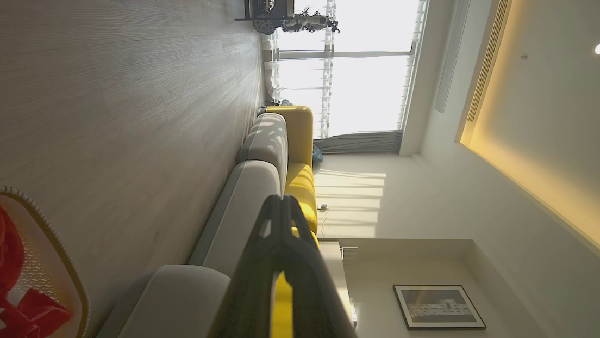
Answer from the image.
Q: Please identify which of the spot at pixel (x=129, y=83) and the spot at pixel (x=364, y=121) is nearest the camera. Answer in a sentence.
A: Comparing how far the spot at pixel (x=129, y=83) and the spot at pixel (x=364, y=121) are from the camera, the nearer is the spot at pixel (x=129, y=83).
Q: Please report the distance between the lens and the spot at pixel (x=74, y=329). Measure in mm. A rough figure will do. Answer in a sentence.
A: The spot at pixel (x=74, y=329) appears at a camera distance of 379mm.
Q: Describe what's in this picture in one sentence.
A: A sideways view of a sunlit living room, with a dark gripper in front of a yellow and grey sofa, a basket holding something red on the wood floor, a bright window and a framed picture on the wall.
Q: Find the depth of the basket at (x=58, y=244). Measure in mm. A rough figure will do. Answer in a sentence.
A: The camera depth at the basket at (x=58, y=244) is 346mm.
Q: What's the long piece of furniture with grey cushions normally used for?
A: sitting or lounging
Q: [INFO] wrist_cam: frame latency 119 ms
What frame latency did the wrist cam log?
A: 119 ms
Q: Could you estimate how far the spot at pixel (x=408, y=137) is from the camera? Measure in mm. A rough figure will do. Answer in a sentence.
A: The range from the camera to the spot at pixel (x=408, y=137) is 4129mm.
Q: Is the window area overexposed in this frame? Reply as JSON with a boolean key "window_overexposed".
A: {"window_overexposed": true}
